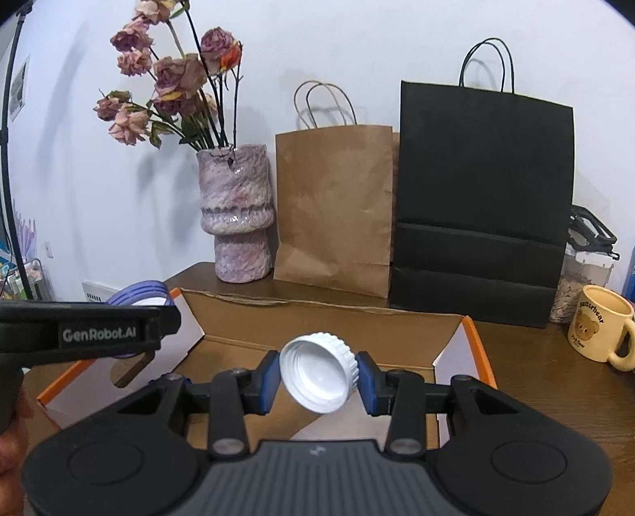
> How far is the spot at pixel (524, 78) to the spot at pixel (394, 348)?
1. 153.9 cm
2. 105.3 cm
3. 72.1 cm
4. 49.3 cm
4
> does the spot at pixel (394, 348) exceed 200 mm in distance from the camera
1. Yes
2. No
1
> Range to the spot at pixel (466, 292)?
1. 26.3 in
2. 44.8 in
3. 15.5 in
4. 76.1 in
3
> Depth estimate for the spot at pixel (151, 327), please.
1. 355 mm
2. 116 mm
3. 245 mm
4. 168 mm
2
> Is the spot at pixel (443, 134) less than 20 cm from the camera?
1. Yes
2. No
2
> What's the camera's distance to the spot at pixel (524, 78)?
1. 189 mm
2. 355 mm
2
